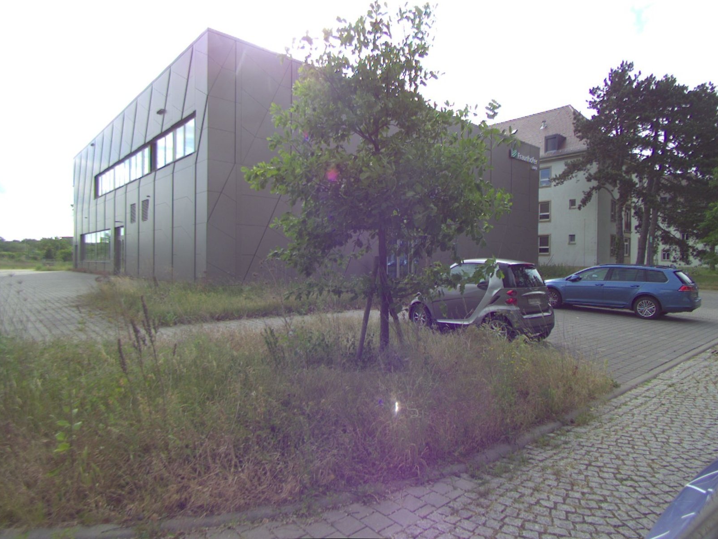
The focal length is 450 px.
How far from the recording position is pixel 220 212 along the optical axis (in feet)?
58.1

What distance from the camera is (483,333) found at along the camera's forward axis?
715 centimetres

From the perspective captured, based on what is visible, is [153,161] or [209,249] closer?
[209,249]

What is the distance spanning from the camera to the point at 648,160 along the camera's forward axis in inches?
1407

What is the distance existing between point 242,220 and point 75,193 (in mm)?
27939

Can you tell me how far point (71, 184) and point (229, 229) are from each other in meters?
30.3

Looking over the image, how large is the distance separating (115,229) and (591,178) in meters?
36.5

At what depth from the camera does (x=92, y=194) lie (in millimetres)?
32749

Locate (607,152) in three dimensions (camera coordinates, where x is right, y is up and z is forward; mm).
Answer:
(20810, 9396, 38153)

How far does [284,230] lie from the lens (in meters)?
6.83

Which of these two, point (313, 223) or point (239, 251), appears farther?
point (239, 251)

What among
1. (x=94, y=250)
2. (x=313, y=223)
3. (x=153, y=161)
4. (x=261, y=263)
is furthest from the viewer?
(x=94, y=250)

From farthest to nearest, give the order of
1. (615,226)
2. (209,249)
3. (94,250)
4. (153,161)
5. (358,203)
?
(615,226) → (94,250) → (153,161) → (209,249) → (358,203)

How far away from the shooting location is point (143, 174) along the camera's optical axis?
2326 centimetres

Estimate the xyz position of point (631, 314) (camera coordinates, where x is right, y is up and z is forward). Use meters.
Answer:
(7.91, -1.26, 13.32)

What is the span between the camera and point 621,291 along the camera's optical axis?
13303 millimetres

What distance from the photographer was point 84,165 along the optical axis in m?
34.9

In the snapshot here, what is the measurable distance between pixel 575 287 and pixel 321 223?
11247 millimetres

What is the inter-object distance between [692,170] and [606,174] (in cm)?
1166

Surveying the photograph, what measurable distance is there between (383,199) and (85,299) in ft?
35.8

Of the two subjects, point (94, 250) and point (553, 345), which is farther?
point (94, 250)

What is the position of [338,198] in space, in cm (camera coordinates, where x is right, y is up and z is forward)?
(-26, 82, 539)

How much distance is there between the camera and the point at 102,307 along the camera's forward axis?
1109 centimetres
